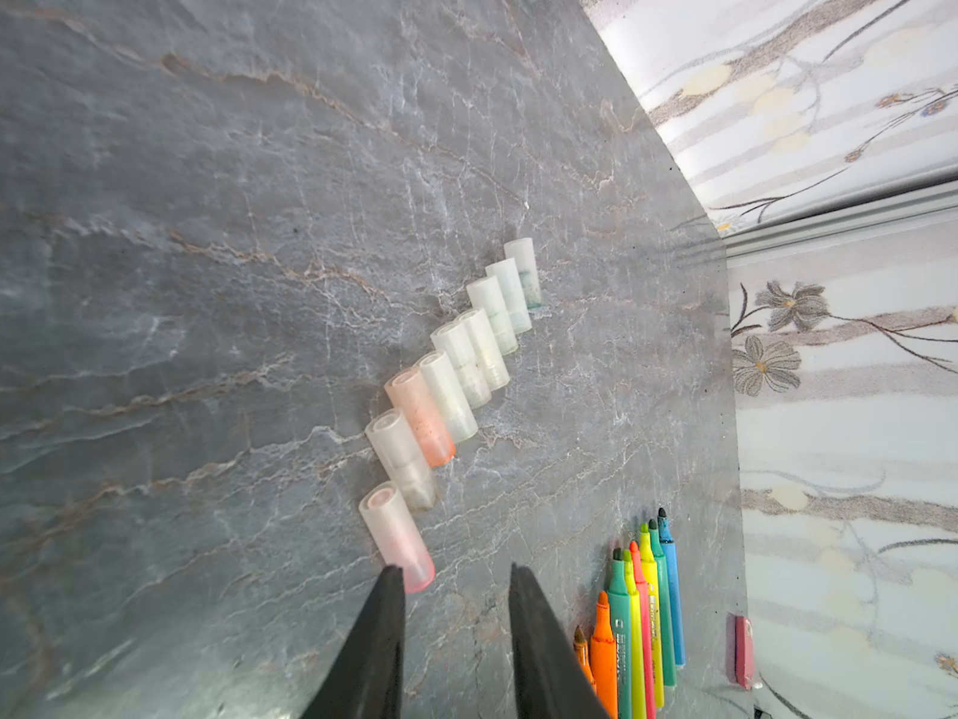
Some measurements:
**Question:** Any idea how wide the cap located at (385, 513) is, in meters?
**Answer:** 0.015 m

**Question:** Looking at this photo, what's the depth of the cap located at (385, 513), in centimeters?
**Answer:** 13.9 cm

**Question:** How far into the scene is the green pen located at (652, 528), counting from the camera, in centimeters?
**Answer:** 32.7 cm

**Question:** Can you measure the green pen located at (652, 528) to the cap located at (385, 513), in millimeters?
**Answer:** 274 mm

